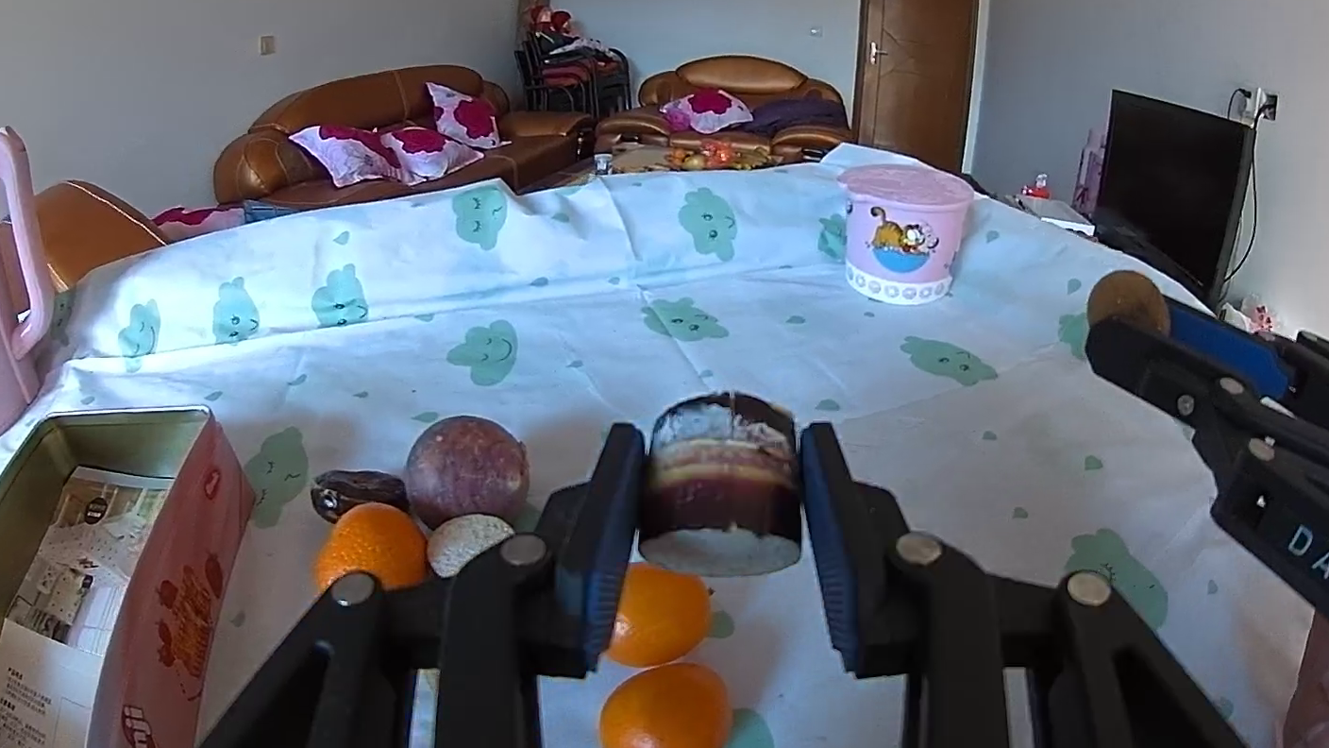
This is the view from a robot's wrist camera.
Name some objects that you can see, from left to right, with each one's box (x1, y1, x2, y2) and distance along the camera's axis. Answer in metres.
brown leather sofa: [213, 65, 593, 210], 1.702 m
pink floral pillow: [291, 126, 402, 188], 1.849 m
small orange: [314, 502, 428, 593], 0.147 m
pink floral pillow: [381, 127, 481, 186], 2.209 m
pink floral pillow: [427, 82, 501, 150], 2.761 m
brown leather sofa: [596, 55, 853, 163], 3.638 m
small orange: [606, 563, 711, 667], 0.151 m
pink floral pillow: [660, 89, 753, 134], 3.320 m
pink paper cup: [839, 164, 974, 305], 0.383 m
black television: [1093, 90, 1254, 308], 1.264 m

